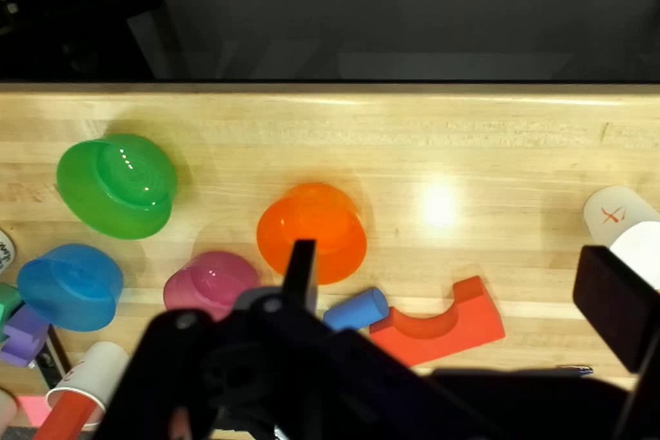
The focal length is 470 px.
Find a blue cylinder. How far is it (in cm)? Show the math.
Position in the image: (357, 309)
Opposite edges: (348, 298), (364, 328)
Apparent size = √((364 - 348)² + (328 - 298)²) = 34 px
Real size ≈ 4.0 cm
Distance from the camera = focal length × real size / apparent size = 470 × 4.0 / 34 = 55.3 cm
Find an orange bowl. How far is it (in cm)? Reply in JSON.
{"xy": [312, 229], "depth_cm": 54.4}
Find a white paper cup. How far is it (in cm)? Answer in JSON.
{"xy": [617, 210], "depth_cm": 45.6}
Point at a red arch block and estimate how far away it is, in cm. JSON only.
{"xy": [447, 333], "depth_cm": 57.2}
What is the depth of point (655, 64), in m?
1.363
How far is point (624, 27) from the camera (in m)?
1.317
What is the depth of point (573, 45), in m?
1.348
